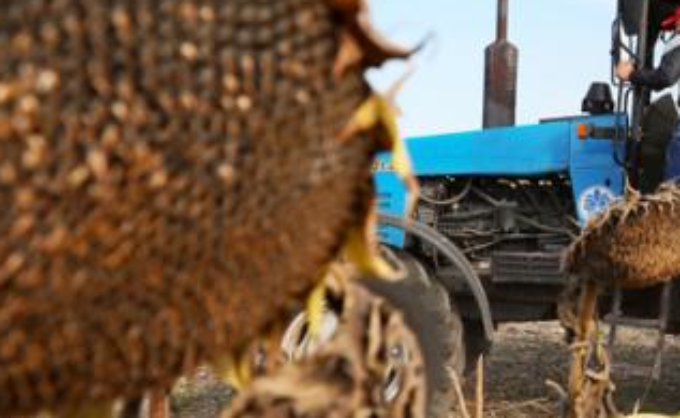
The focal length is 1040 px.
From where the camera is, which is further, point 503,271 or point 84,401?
point 503,271

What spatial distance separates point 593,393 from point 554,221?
185 inches

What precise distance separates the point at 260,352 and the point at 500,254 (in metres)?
5.64

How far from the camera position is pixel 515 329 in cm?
993

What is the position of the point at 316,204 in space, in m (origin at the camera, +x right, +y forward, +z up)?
(-0.02, 0.83, 0.00)

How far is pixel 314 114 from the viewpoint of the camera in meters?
0.80

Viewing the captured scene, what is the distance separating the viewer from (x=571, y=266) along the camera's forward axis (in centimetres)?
251

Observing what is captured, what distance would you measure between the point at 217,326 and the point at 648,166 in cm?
585

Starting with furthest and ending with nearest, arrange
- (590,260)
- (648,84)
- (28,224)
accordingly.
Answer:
(648,84), (590,260), (28,224)

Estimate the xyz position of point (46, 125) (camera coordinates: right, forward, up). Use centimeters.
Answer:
(-19, 68, 5)

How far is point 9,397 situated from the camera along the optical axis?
750mm

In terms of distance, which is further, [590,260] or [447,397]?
[447,397]

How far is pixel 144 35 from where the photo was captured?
72 cm

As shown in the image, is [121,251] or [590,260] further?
[590,260]

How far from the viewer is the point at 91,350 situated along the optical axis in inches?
29.6

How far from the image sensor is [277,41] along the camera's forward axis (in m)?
0.77

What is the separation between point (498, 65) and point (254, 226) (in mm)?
6364

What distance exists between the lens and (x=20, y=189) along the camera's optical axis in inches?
27.0

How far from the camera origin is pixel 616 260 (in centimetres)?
241

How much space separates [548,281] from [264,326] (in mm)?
5822

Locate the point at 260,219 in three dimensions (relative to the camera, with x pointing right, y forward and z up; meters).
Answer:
(-0.06, 0.78, -0.01)

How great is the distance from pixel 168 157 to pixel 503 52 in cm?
640

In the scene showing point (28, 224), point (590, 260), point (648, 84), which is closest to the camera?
point (28, 224)
